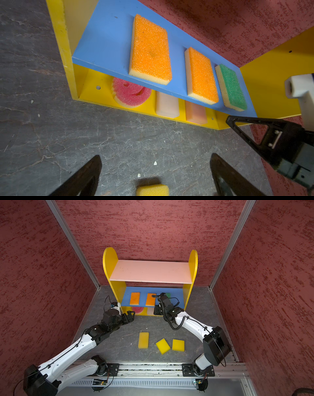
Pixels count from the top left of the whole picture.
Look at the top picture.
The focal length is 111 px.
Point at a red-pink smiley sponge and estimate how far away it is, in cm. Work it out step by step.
Location: (130, 94)
Edge pixels: (113, 90), (145, 100)
Span in pixels = √((145 − 113)² + (100 − 90)²) = 34 px
Real span ≈ 8.2 cm
Distance = focal length × real span ÷ span in pixels = 111 × 8.2 ÷ 34 = 26.8 cm
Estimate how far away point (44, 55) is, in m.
0.250
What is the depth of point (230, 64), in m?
0.400
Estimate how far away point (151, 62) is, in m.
0.175
